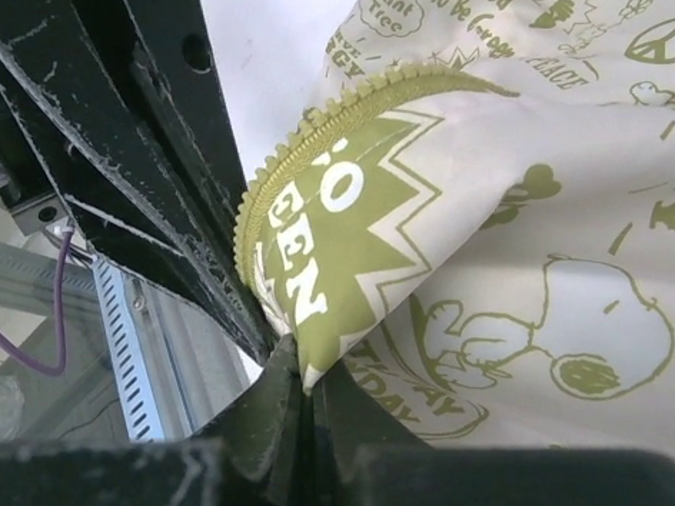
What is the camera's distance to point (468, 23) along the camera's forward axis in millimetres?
340

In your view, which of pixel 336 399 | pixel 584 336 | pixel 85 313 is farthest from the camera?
pixel 85 313

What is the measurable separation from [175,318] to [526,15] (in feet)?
1.05

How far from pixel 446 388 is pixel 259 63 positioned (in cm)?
38.4

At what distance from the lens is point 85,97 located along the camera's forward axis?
129mm

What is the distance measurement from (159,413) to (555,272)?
1.172 feet

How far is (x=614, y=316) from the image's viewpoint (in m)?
0.14

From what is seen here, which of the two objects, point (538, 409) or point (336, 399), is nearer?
point (336, 399)

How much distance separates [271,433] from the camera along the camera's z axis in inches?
3.15

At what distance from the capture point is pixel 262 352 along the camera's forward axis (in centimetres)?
14.7

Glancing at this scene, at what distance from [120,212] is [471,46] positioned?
256 mm

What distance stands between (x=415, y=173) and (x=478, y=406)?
0.08m

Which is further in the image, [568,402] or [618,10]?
[618,10]

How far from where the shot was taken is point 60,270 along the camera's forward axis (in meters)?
0.53

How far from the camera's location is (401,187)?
106mm

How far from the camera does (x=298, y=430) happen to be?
0.08m

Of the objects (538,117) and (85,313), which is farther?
(85,313)

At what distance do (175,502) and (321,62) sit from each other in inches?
16.69

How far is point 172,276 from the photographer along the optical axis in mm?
168

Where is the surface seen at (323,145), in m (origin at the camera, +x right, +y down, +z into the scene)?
(-0.003, -0.022, 0.115)

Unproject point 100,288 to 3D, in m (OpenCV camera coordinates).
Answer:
(-0.221, 0.033, 0.508)

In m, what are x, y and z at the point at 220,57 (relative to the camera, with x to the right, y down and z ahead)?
(-0.105, -0.174, 0.502)

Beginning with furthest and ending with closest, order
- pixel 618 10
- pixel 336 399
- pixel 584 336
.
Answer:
pixel 618 10 → pixel 584 336 → pixel 336 399
